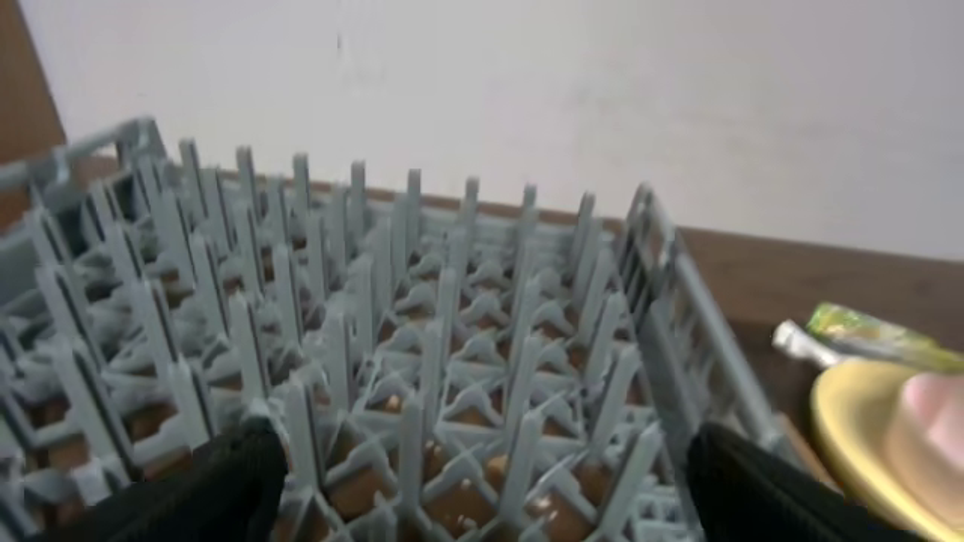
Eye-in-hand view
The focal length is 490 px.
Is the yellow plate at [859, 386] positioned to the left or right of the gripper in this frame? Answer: Right
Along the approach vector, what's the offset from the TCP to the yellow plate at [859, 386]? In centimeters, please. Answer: Roughly 23.2 centimeters
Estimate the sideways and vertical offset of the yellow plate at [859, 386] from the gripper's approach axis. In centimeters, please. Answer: Right: 29.3 centimeters / down: 17.6 centimeters
